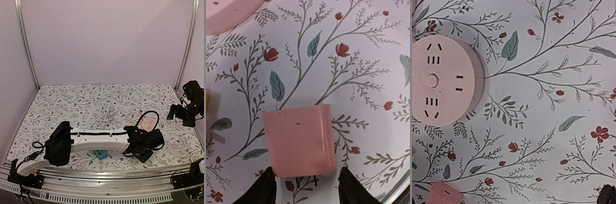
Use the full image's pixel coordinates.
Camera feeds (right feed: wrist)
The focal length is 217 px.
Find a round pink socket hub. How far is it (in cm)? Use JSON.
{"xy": [440, 80], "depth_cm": 22.3}
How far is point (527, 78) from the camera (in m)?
0.23
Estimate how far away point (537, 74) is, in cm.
22.7
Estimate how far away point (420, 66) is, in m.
0.23
